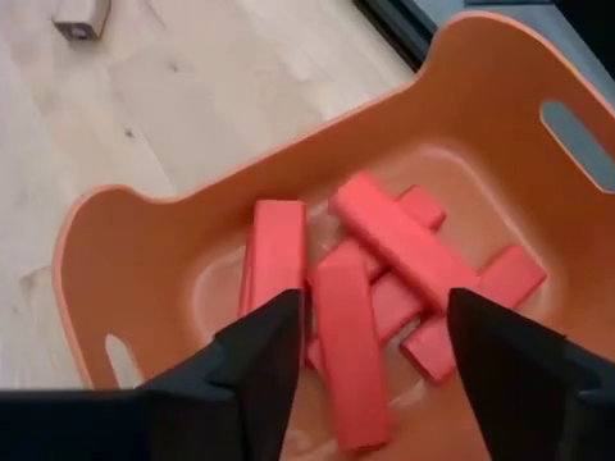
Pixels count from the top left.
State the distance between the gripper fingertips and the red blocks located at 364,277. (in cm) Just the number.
7.4
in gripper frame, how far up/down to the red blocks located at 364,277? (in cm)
2.7 down
